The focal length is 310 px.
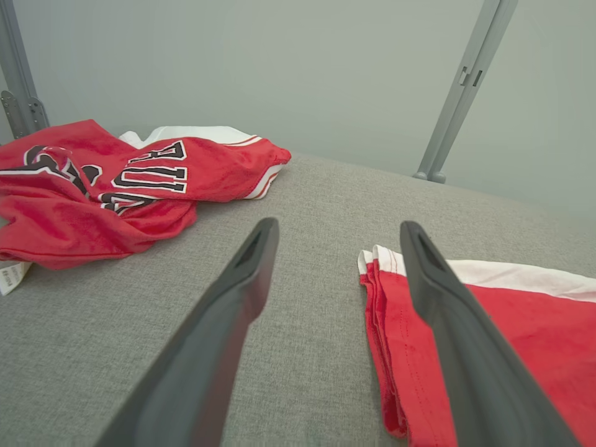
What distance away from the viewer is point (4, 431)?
0.153m

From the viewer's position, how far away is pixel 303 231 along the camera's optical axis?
28.1cm

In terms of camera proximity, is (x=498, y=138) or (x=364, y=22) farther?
(x=498, y=138)

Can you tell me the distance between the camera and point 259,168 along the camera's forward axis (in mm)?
300

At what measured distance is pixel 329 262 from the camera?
256mm

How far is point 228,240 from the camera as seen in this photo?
0.856 ft

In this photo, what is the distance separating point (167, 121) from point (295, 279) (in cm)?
63.2

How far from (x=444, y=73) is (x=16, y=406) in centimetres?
73.6

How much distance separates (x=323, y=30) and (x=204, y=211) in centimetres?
48.1

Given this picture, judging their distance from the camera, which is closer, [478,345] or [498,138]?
[478,345]

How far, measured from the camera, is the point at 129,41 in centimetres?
62.6

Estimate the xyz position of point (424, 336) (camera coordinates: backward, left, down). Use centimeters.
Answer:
(-19.3, -8.3, 7.4)

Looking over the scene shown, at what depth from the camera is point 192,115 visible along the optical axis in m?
0.705

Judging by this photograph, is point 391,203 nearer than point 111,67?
Yes

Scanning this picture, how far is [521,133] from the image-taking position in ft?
2.119

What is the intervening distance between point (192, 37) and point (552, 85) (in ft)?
2.497

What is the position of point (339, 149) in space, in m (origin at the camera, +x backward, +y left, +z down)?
(-0.712, -0.100, -0.175)
